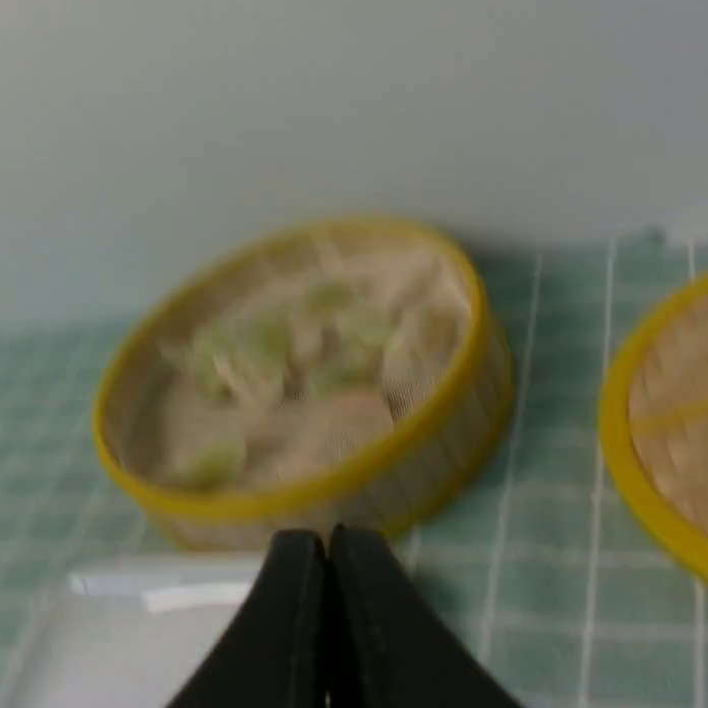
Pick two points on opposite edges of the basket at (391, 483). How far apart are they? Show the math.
Actual size ≈ 26.6 cm
Opposite edges: (96, 404), (511, 362)
Size in pixels = √((511 - 96)² + (404 - 362)²) = 417 px
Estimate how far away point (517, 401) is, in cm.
54.5
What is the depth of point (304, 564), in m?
0.10
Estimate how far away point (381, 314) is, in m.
0.58
